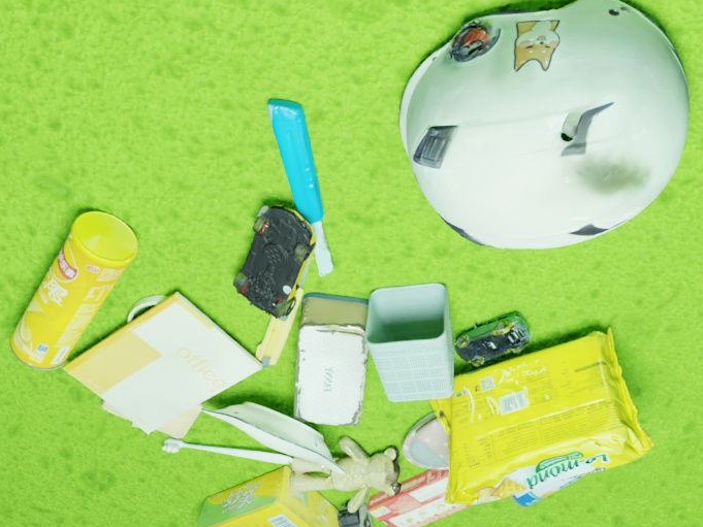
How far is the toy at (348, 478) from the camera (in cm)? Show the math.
Opposite edges: (290, 464), (399, 489)
Real size across the view ≈ 15.1 cm
Size in pixels = sqrt((399 - 290)^2 + (489 - 464)^2) = 112 px
Focal length ≈ 950 px
Distance from the camera = focal length * real size / size in pixels = 950 * 15.1 / 112 = 128.1 cm
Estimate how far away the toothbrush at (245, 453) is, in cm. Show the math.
Opposite edges: (162, 445), (292, 458)
Real size across the view ≈ 17.7 cm
Size in pixels = sqrt((292 - 162)^2 + (458 - 445)^2) = 131 px
Distance from the camera = focal length * real size / size in pixels = 950 * 17.7 / 131 = 128.4 cm
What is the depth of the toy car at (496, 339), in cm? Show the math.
Opposite edges: (456, 354), (528, 327)
Real size across the view ≈ 9.0 cm
Size in pixels = sqrt((528 - 456)^2 + (354 - 327)^2) = 77 px
Distance from the camera = focal length * real size / size in pixels = 950 * 9.0 / 77 = 111.0 cm
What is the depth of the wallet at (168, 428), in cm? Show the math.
Opposite edges: (101, 407), (201, 412)
Real size across the view ≈ 13.0 cm
Size in pixels = sqrt((201 - 101)^2 + (412 - 407)^2) = 100 px
Distance from the camera = focal length * real size / size in pixels = 950 * 13.0 / 100 = 123.5 cm
